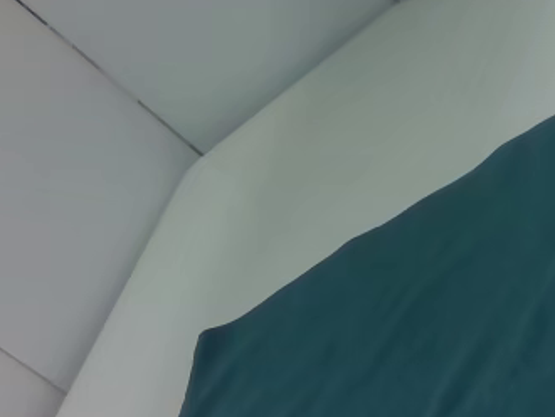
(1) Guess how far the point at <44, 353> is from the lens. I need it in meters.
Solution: Maybe 1.098 m.
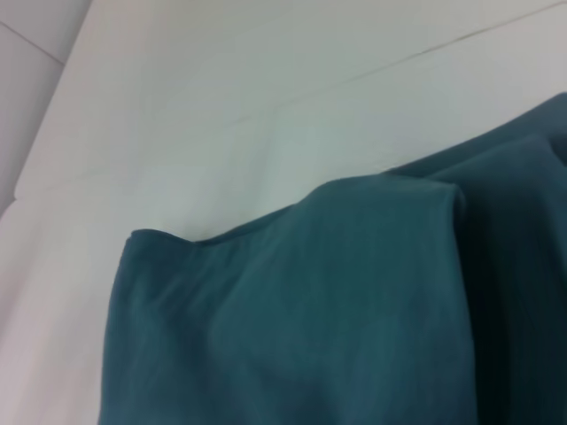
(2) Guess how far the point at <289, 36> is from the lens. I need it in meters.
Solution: Maybe 0.421 m.
